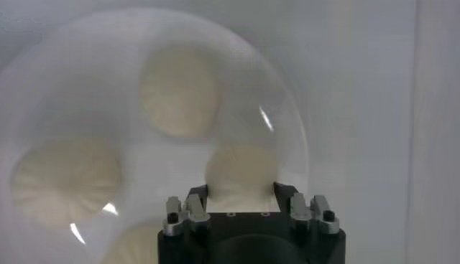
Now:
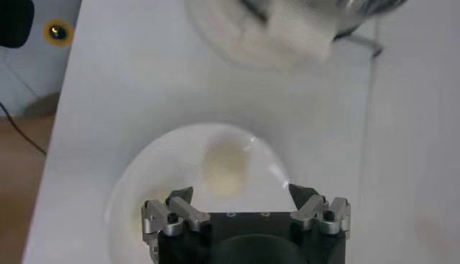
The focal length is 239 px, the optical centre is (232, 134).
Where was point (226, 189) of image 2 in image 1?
[179, 128]
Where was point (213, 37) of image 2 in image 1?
out of view
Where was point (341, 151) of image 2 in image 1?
[365, 58]
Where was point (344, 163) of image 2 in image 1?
[372, 78]
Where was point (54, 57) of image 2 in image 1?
out of view
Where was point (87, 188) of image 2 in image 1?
out of view
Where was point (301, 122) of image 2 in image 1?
[296, 14]
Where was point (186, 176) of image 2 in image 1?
[107, 110]
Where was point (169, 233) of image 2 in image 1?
on the gripper
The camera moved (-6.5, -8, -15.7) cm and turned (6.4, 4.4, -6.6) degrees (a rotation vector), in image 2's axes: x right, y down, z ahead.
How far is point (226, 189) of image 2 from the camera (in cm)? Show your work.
In image 1: (179, 128)
Lens distortion: small
With the camera's turn undone = (179, 128) rotated by (-6.4, -4.4, 6.6) degrees = (159, 148)
Disparity in x = 159 - 226 = -67 px
Pixels from centre = 159 - 232 = -73 px
Depth = (focal length * move right - pixels from centre * move ahead) / disparity = (239 * (-6.5) - (-73) * (-15.7)) / (-67) = (-1553.5 - 1146.1) / (-67) = -2699.6 / (-67) = 40.3 cm
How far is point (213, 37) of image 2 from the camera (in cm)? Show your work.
In image 1: out of view, so can't triangulate
Depth ~ 38.0 cm
